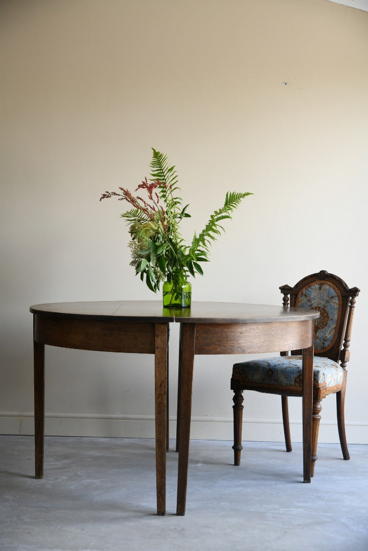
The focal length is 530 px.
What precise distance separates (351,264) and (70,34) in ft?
7.10

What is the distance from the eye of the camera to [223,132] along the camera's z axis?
3.18 m

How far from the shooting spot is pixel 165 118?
319 cm

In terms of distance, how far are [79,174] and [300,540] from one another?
228 cm

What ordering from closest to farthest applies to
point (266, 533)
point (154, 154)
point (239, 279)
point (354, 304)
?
point (266, 533), point (154, 154), point (354, 304), point (239, 279)

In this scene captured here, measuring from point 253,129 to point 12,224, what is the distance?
1545 mm

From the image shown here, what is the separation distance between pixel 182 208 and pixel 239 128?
0.59m

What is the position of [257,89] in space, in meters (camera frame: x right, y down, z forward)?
(0.44, -1.11, 3.19)

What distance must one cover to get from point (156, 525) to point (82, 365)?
1447mm

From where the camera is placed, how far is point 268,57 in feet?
10.5

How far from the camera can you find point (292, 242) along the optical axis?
3.17 metres

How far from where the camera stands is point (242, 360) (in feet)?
10.3

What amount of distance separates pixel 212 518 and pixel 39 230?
1.95 meters

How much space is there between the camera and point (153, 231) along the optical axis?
2197mm

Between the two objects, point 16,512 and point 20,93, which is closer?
point 16,512

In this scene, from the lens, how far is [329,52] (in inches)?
126

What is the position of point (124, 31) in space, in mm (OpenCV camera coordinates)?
(-356, -1461, 3201)

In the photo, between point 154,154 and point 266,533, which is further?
point 154,154

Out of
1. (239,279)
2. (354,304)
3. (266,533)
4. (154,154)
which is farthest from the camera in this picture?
(239,279)

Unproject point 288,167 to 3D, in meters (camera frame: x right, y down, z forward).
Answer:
(0.62, -0.65, 3.18)

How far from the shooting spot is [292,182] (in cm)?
318

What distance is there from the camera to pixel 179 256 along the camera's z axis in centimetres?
224

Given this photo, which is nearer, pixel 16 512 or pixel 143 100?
pixel 16 512
